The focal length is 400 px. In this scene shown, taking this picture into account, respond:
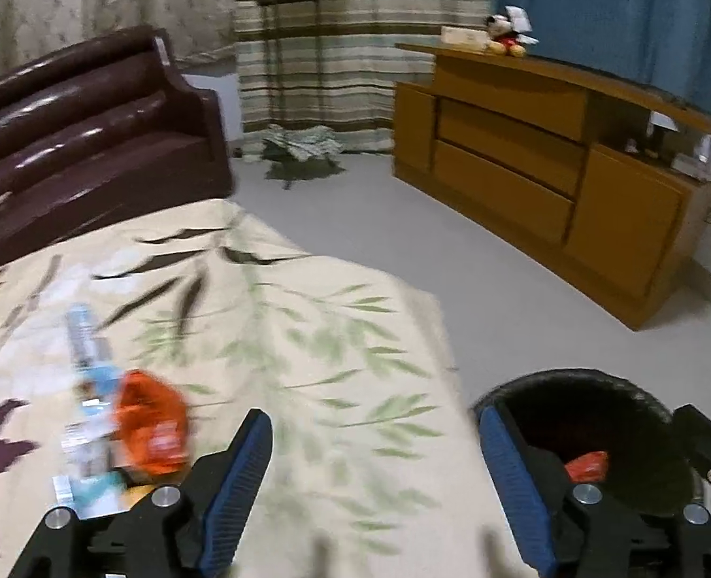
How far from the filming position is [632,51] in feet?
3.52

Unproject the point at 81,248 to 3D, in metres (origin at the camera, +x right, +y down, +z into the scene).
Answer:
(-0.331, -0.055, 0.401)

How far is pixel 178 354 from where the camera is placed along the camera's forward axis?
24.1cm

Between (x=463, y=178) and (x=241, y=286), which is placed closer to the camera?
(x=241, y=286)

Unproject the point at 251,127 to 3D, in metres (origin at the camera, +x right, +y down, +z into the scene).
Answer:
(-0.617, -0.961, 2.189)

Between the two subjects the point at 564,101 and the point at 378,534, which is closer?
the point at 378,534

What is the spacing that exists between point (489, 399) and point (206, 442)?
252 mm

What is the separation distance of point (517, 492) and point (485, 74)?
1414mm

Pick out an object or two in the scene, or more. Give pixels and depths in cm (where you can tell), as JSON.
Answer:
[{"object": "wooden cabinet", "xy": [553, 170], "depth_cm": 114.0}, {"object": "dark brown sofa", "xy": [43, 151]}, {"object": "bin", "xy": [641, 406], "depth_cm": 30.3}, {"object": "leaf-patterned tablecloth", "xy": [304, 347], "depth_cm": 24.3}, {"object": "orange wrapper", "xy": [151, 432], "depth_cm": 16.6}]

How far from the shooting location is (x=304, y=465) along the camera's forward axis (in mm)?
179

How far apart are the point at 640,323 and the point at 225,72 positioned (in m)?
2.41

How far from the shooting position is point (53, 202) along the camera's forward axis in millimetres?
1247

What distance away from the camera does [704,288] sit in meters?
1.17

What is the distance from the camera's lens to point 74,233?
1.31m

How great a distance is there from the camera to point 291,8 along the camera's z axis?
5.435ft

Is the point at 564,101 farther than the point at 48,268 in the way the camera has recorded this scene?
Yes

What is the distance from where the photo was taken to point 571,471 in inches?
13.94

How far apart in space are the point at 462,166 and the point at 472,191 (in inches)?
4.22
